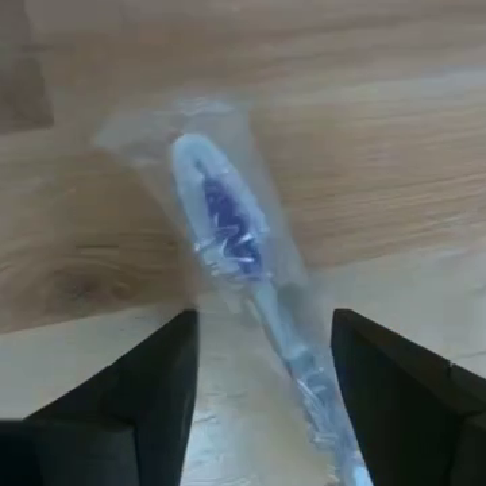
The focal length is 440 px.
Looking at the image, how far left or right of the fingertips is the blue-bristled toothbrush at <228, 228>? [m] Close to 0.010 m left.
